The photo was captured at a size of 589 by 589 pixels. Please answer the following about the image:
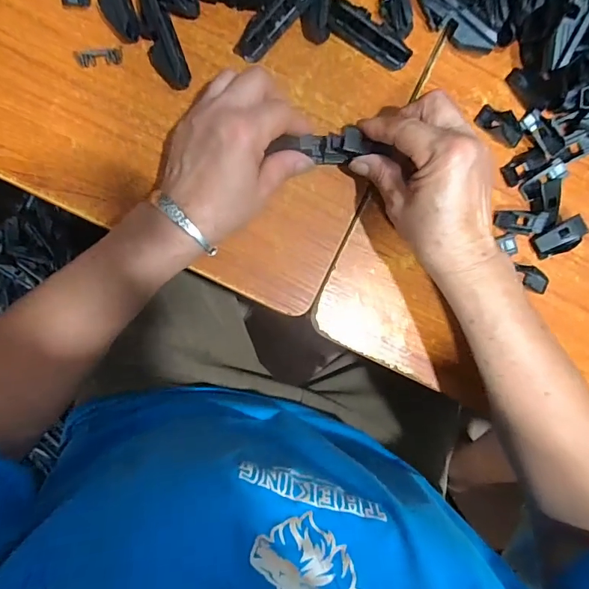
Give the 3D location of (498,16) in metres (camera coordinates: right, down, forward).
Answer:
(0.165, -0.224, 0.362)

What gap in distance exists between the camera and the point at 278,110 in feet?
0.990

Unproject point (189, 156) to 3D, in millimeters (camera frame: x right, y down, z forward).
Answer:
(-72, -93, 288)

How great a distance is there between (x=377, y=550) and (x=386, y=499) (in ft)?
0.135

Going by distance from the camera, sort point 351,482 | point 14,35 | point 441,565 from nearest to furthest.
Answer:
point 441,565 < point 351,482 < point 14,35

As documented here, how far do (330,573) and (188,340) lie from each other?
28.6 cm

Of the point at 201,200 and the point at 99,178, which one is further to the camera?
the point at 99,178

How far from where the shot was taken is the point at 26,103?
334mm

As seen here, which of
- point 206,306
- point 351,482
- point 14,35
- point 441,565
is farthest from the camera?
point 206,306

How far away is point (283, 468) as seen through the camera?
0.262 metres

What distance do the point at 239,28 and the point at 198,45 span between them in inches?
1.40

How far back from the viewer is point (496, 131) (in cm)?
37.5

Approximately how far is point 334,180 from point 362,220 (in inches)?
1.59

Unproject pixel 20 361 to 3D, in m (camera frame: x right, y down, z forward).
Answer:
(-0.176, 0.044, 0.259)

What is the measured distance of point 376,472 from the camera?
11.82 inches

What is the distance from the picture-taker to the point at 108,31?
1.119 feet

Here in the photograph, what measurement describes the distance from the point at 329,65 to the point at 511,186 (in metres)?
0.187

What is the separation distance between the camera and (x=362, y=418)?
1.501 ft

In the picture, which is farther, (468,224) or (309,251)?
(309,251)

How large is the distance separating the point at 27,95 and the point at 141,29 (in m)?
0.104

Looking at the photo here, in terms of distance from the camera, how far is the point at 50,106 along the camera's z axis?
0.335 meters

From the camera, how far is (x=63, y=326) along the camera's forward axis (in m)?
0.269

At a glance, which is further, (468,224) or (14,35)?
(14,35)
